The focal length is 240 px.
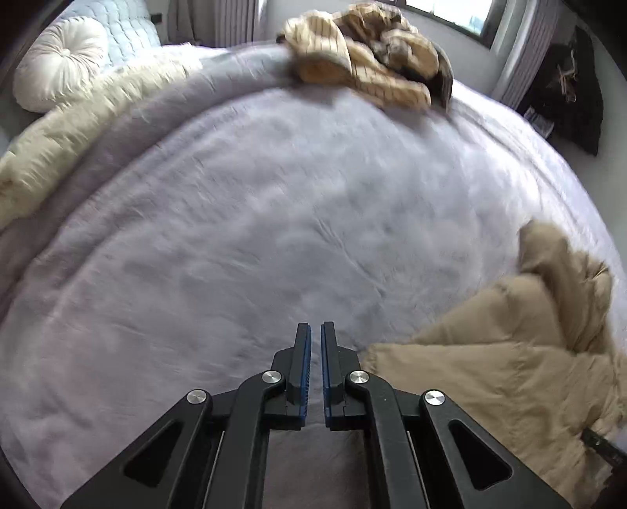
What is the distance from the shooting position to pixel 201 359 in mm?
142

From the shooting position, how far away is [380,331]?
0.546ft

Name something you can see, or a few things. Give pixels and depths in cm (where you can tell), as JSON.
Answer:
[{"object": "bare bed cover", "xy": [234, 219], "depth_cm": 20.4}, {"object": "coat", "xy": [509, 352], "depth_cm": 11.7}, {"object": "cream duvet", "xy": [70, 129]}, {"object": "dark bag", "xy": [568, 90]}]

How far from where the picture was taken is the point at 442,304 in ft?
0.607

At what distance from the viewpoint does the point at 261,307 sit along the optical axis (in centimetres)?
16.7

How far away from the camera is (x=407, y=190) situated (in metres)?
0.250

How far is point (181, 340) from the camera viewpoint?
0.478ft

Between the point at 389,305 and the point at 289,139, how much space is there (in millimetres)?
235

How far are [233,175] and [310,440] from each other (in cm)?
24.8

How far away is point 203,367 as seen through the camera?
140 millimetres

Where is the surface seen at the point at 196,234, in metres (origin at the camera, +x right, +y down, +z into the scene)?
(-0.107, -0.026, 0.191)

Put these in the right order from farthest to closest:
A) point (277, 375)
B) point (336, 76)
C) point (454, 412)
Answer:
point (336, 76)
point (277, 375)
point (454, 412)

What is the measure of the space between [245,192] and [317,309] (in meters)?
0.135

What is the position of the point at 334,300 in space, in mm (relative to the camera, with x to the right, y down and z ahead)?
(11, 26, 176)

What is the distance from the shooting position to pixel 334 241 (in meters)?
0.202

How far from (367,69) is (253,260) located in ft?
1.701

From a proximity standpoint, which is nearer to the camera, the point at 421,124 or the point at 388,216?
the point at 388,216

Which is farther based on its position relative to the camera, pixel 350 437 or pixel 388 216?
pixel 388 216
